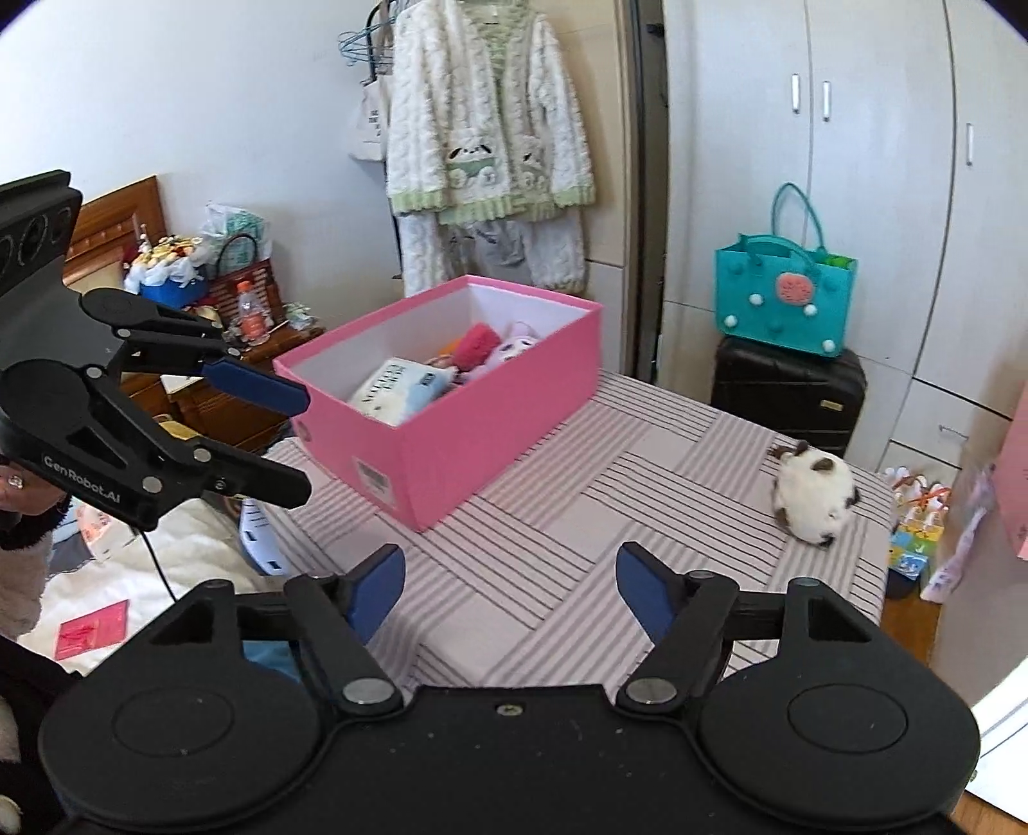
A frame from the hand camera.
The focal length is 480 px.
Question: For a close-range photo scan at the same distance, which of the pink box at (426, 465) or the white panda plush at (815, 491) would take more shots to cover completely?
A: the pink box B: the white panda plush
Answer: A: the pink box

Question: If the camera wanted to lean toward the white panda plush, which way would it lean, left or right?
A: right B: left
Answer: A: right

